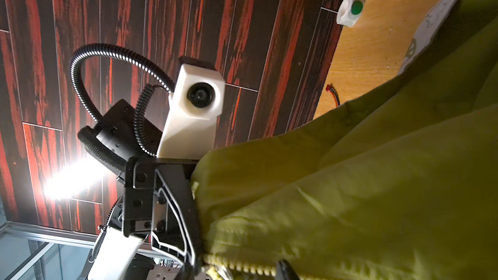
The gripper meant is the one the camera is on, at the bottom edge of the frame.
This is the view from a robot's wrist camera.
Prompt: How far is the zipper teeth at (215, 260) beyond where the jaws currently end, along the gripper axis, in metres?
Response: 0.008 meters.

Prompt: By how much, and which way, is the zipper teeth at (215, 260) off to the side of the gripper, in metres?
Response: Left: 0.008 meters.

